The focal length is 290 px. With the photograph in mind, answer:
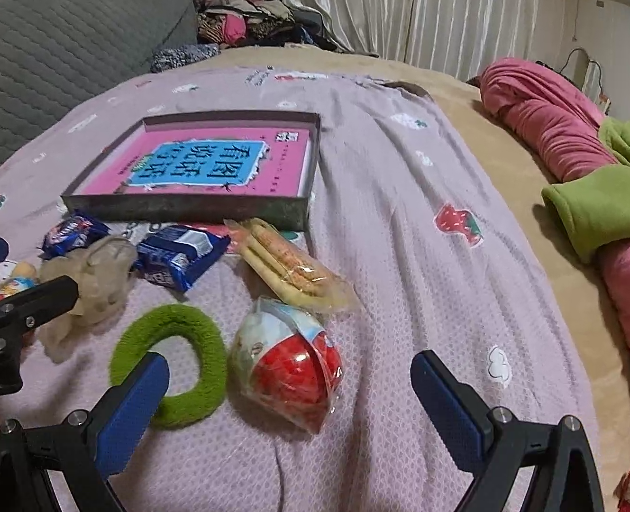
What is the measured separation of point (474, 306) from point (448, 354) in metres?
0.06

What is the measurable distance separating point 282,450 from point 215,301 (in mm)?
110

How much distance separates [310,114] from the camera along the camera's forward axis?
40.1 centimetres

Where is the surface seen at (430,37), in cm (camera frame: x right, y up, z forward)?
(104.1, 189.5, 184.5)

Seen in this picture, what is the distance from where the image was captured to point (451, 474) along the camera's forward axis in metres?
0.12

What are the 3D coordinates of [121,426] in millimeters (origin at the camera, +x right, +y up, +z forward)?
(-55, -49, 59)

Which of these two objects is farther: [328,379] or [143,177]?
[143,177]

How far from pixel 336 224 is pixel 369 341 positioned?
4.78 inches

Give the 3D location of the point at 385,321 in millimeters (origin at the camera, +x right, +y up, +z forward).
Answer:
(48, -44, 192)

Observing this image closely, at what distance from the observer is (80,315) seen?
0.464 ft

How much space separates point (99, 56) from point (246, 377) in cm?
117.7

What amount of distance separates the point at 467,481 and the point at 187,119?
547 millimetres

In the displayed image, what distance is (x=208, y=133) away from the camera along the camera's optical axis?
39.9 cm

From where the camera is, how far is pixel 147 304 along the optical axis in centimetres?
18.6

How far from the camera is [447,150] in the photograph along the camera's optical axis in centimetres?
42.0

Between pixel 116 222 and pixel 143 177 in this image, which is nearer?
pixel 116 222

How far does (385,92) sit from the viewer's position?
2.035 feet

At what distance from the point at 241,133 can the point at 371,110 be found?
0.25 m

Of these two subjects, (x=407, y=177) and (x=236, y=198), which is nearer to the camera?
(x=236, y=198)

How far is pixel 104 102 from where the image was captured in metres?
0.55

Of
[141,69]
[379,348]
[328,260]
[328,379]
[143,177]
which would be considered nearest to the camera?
[328,379]

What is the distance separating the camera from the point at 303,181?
1.031 feet

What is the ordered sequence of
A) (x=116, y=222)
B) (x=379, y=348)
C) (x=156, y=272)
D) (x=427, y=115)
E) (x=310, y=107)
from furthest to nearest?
(x=427, y=115) → (x=310, y=107) → (x=116, y=222) → (x=156, y=272) → (x=379, y=348)
